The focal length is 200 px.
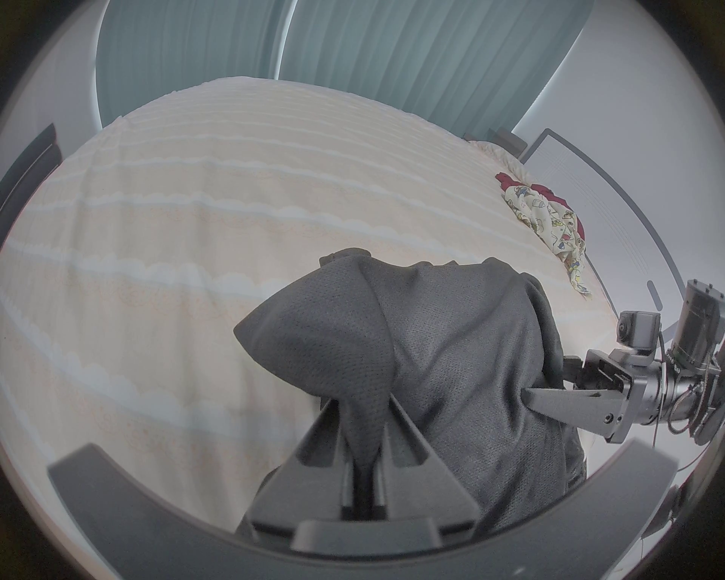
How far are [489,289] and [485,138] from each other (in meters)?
1.974

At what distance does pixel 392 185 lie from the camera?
237 millimetres

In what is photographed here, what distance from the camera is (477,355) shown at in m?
0.116

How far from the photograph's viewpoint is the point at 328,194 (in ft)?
0.604

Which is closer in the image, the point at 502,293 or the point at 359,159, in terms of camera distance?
the point at 502,293

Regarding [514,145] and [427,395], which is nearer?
[427,395]

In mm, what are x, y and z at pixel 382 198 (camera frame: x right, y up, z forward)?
(23, 104, 211)

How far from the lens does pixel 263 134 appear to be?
222mm

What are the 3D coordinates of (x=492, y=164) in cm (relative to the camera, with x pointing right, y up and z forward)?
(63.4, 61.0, 73.8)

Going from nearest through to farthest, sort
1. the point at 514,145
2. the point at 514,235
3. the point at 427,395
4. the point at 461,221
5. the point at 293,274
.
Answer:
the point at 427,395
the point at 293,274
the point at 461,221
the point at 514,235
the point at 514,145

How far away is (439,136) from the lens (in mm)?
652

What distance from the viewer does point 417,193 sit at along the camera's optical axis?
0.251 m

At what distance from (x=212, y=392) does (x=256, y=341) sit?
0.039 meters

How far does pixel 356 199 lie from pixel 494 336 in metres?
0.179

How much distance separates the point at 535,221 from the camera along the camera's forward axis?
391 mm

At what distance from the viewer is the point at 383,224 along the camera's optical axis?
0.606 ft

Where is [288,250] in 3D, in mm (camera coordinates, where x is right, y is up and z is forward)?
(-53, 28, 134)

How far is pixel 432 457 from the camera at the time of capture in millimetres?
47

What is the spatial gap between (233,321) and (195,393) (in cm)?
4.4

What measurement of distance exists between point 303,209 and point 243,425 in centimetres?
16.2

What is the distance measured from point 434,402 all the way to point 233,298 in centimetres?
13.0

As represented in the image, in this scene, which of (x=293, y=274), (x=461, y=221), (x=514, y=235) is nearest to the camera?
(x=293, y=274)
